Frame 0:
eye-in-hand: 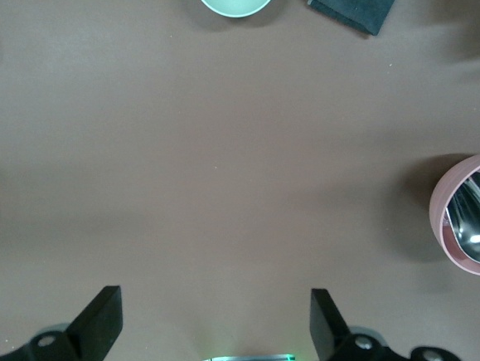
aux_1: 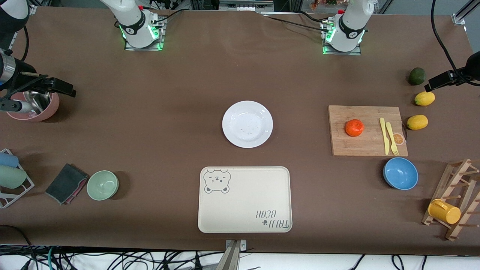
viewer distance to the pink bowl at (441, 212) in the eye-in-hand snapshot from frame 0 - 46.5 centimetres
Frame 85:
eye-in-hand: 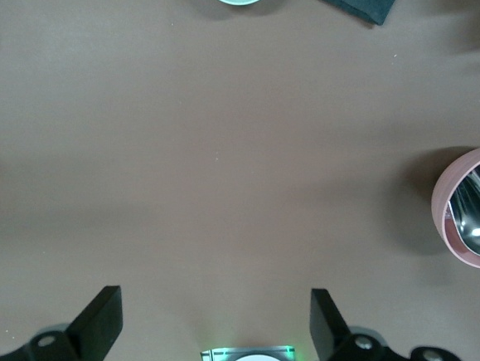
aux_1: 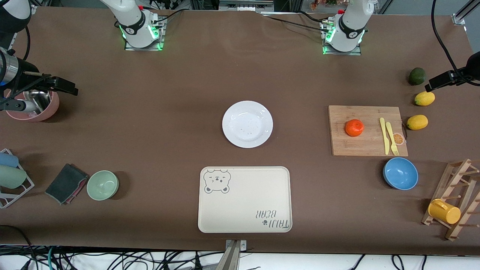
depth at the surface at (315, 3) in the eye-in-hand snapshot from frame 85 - 45.6 centimetres
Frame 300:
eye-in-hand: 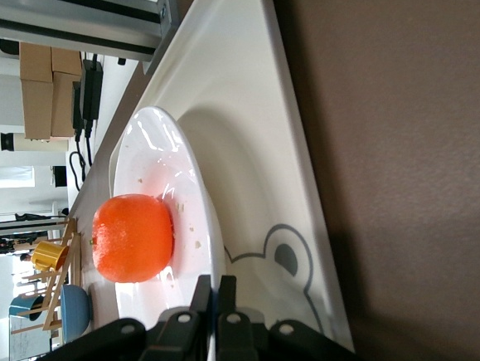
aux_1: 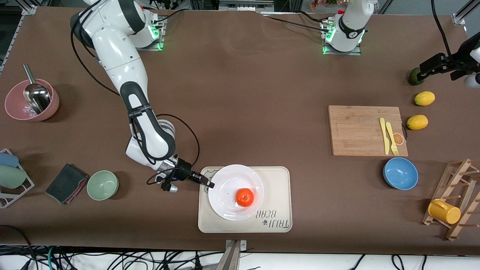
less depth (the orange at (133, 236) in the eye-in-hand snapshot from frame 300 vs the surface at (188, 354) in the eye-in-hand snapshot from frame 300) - the surface at (188, 354) in the eye-in-hand snapshot from frame 300
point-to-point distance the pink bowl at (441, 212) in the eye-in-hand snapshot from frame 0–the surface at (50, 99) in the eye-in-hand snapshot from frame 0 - 62.2 centimetres
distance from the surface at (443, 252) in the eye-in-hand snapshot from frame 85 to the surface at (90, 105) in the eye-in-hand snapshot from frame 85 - 66.7 centimetres
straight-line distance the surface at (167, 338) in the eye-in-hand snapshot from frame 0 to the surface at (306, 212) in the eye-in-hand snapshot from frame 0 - 38.6 centimetres
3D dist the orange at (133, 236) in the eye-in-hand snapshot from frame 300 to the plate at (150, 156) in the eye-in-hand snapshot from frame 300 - 6.3 centimetres
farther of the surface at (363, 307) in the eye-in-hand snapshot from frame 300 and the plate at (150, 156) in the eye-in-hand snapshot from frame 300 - the plate at (150, 156) in the eye-in-hand snapshot from frame 300
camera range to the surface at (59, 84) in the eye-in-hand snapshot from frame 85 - 49.6 centimetres
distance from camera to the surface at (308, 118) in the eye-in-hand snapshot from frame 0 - 51.1 centimetres
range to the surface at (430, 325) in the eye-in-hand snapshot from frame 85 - 64.2 centimetres
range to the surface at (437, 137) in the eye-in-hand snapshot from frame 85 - 51.6 centimetres
